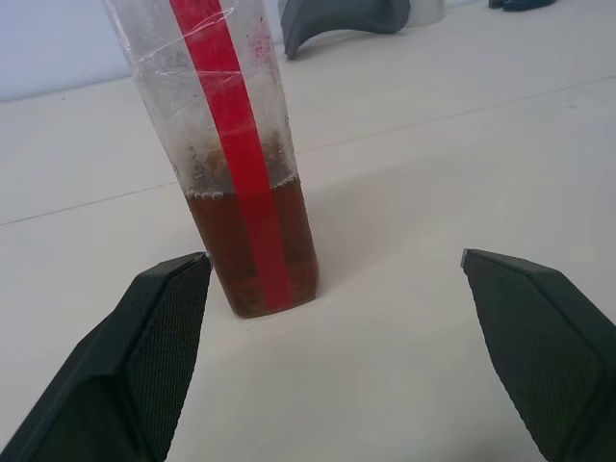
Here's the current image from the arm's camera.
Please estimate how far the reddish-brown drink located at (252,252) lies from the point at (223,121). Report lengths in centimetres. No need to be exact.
5
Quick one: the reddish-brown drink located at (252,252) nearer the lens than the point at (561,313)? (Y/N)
N.
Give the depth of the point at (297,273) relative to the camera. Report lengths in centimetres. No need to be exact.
16
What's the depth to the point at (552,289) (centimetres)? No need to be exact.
7
